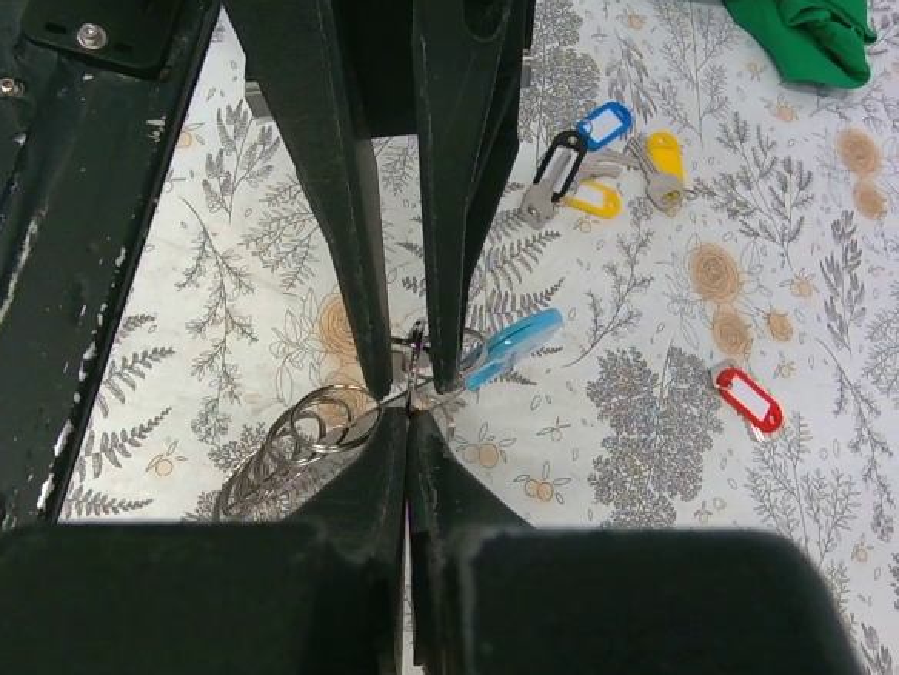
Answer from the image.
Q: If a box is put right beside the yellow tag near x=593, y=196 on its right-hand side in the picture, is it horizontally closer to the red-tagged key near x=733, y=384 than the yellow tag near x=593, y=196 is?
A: yes
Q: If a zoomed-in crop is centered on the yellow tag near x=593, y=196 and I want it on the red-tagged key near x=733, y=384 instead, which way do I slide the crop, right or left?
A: right
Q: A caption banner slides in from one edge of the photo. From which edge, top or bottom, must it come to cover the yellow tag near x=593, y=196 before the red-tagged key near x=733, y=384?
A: top
